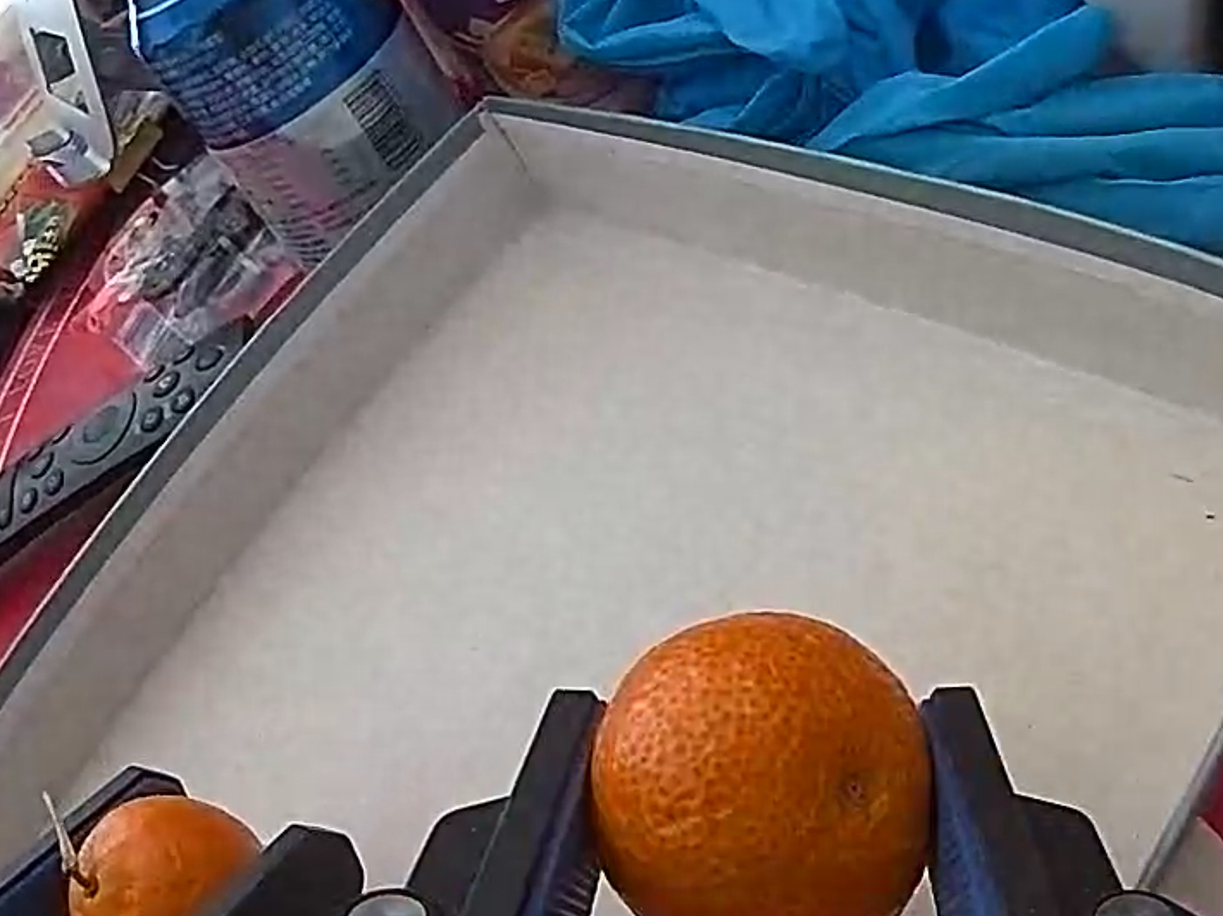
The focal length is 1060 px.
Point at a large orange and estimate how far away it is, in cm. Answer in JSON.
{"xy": [757, 763], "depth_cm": 9.5}
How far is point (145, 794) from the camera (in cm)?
14.6
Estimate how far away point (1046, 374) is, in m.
0.186
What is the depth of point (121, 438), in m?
0.259
